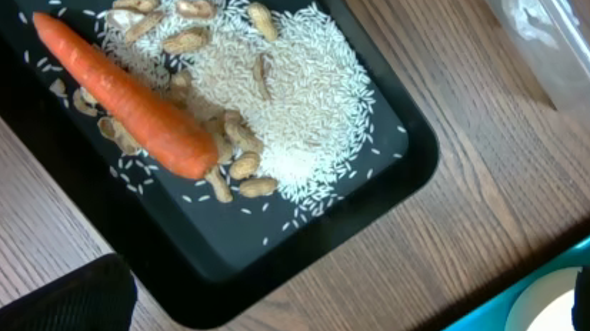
### Is the black tray at pixel (203, 288) at a distance of less than 14 centimetres from the tips of the gripper fingers?
no

### Is the carrot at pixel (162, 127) at a distance of less than 10 centimetres from the tips of the gripper fingers?
no

